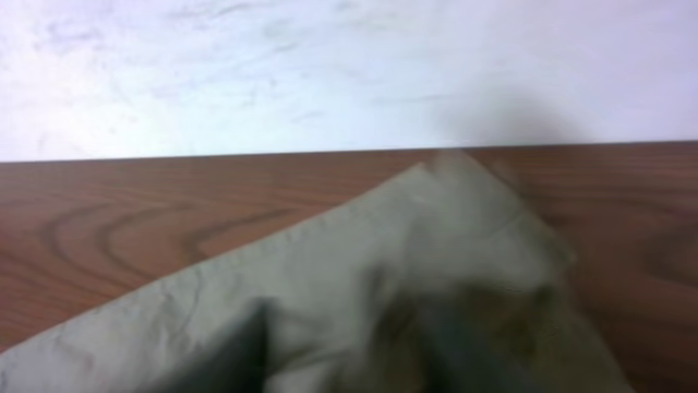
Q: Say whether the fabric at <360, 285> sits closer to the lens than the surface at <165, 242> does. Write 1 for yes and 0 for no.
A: 1
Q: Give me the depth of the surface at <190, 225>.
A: about 31.2 centimetres
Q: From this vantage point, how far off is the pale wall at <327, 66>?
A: about 23.7 centimetres
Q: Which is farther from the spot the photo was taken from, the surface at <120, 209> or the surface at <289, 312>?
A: the surface at <120, 209>
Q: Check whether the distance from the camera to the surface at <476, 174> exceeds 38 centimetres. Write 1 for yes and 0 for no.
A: 0
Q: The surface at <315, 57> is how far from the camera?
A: about 23.3 centimetres
